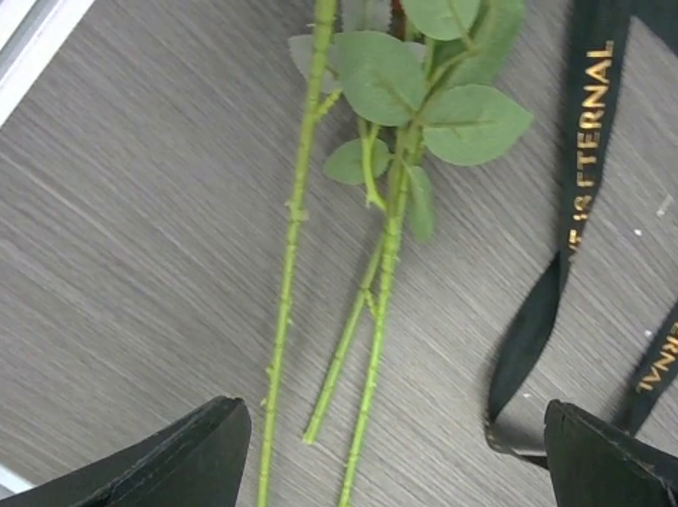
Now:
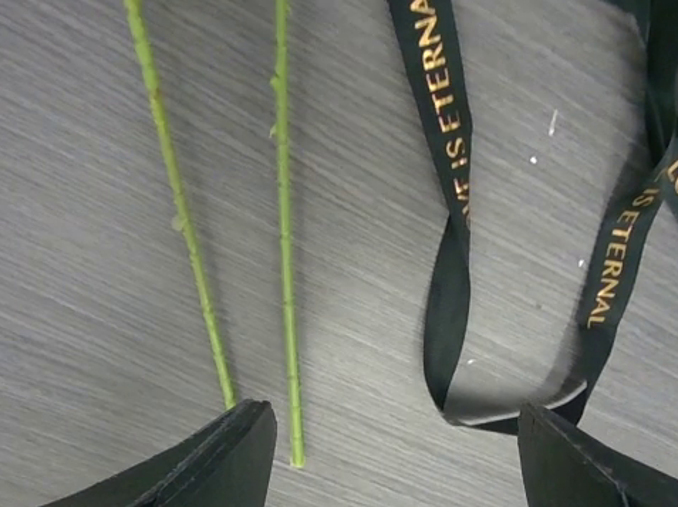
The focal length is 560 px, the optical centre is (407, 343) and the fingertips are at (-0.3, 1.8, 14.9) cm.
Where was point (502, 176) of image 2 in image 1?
[608, 239]
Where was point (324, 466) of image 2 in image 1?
[361, 459]
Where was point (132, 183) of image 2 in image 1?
[281, 147]
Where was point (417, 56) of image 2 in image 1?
[577, 114]
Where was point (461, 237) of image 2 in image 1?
[562, 278]
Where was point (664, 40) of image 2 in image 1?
out of view
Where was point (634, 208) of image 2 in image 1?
out of view
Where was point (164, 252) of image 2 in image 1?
[285, 217]
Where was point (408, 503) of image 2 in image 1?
out of view
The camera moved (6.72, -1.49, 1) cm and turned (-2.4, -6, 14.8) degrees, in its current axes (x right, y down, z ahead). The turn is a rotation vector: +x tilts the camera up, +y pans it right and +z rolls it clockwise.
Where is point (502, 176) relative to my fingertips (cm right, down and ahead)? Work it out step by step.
In image 1: (608, 239)
Lens distortion: small
With the camera's turn undone = (608, 239) rotated by (2.4, 6, -14.8) degrees = (640, 151)
Parallax in x = 640 - 502 = 138 px
Pixels from centre = 640 - 407 = 233 px
Depth = (focal length * move right - pixels from centre * move ahead) / parallax = (560 * 6.72 - 233 * 1) / 138 = (3763.2 - 233) / 138 = 3530.2 / 138 = 25.6 cm
Right of the camera = (x - centre x) * depth / focal length = (502 - 407) * 25.6 / 560 = 4.3 cm
Down from the camera = (y - centre y) * depth / focal length = (176 - 343) * 25.6 / 560 = -7.6 cm
From the fingertips = (right, down, depth) - fingertips = (4.3, -7.6, 25.6) - (-0.3, 1.8, 14.9) = (4.6, -9.4, 10.7) cm
If I closed now, would that point be between the fingertips? no
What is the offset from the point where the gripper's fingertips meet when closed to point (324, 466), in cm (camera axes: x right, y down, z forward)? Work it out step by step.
In image 1: (361, 459)
Lens distortion: small
With the camera's turn undone = (361, 459) rotated by (2.4, 6, -14.8) degrees = (447, 435)
Parallax in x = 447 - 324 = 123 px
Pixels from centre = 447 - 407 = 40 px
Depth = (focal length * move right - pixels from centre * move ahead) / parallax = (560 * 6.72 - 40 * 1) / 123 = (3763.2 - 40) / 123 = 3723.2 / 123 = 30.3 cm
Right of the camera = (x - centre x) * depth / focal length = (324 - 407) * 30.3 / 560 = -4.5 cm
Down from the camera = (y - centre y) * depth / focal length = (466 - 343) * 30.3 / 560 = 6.7 cm
From the fingertips = (right, down, depth) - fingertips = (-4.5, 6.7, 30.3) - (-0.3, 1.8, 14.9) = (-4.2, 4.9, 15.4) cm
If I closed now, would that point be between the fingertips? no
